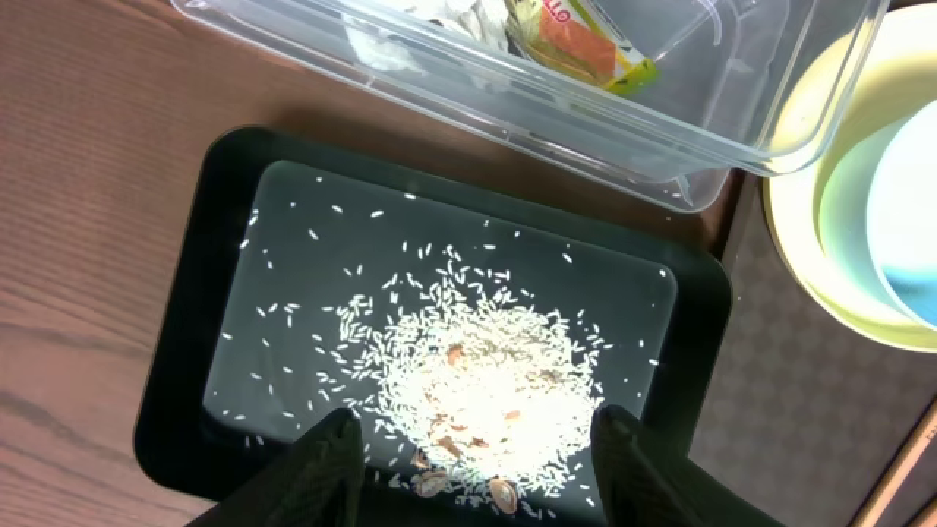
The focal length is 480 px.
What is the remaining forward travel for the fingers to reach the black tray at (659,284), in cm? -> 16.9
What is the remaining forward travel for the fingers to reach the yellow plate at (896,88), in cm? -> 20.9
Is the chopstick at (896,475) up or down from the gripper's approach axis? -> down
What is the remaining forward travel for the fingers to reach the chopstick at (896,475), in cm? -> 12.2
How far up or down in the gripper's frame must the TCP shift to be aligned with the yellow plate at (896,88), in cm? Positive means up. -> 4.5
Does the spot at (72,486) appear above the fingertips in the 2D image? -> no
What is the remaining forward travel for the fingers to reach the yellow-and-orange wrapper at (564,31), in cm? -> 21.1
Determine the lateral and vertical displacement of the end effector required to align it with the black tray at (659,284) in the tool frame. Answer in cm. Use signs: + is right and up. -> (10.8, -5.8)
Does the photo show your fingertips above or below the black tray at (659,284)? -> below
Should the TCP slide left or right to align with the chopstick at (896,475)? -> right
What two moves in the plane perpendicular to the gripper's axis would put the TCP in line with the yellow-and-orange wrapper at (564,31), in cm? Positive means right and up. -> (5.0, 7.3)
